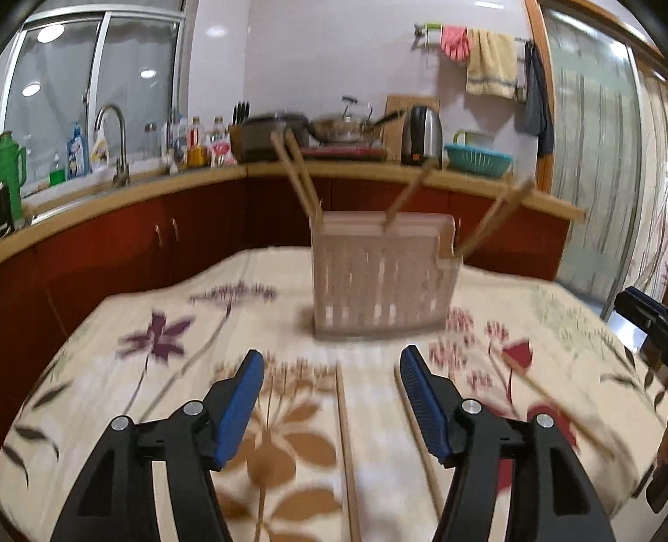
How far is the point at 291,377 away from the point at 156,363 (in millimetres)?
176

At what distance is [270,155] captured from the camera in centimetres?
103.1

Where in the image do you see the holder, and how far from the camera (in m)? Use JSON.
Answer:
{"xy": [295, 175], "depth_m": 0.238}

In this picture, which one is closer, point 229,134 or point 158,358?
point 158,358

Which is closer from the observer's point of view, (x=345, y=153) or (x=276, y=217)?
(x=345, y=153)

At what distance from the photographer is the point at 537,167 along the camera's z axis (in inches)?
35.00

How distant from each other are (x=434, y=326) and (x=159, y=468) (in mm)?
358

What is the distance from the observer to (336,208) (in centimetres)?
84.1

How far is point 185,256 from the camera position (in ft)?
2.509

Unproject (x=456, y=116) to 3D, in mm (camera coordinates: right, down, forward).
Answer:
(563, -718, 1004)

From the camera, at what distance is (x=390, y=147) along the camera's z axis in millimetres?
1146

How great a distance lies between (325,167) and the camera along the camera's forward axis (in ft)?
2.629

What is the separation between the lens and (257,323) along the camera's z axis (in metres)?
0.362

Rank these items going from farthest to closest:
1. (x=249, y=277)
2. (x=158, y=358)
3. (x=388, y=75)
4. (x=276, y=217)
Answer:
(x=388, y=75) → (x=276, y=217) → (x=249, y=277) → (x=158, y=358)

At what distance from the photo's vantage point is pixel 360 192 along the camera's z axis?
784mm

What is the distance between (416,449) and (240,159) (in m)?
1.253

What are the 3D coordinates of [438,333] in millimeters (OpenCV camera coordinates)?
(144, 85, 343)

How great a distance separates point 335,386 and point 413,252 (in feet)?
0.539

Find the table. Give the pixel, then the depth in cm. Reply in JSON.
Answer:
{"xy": [122, 386], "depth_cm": 22.5}
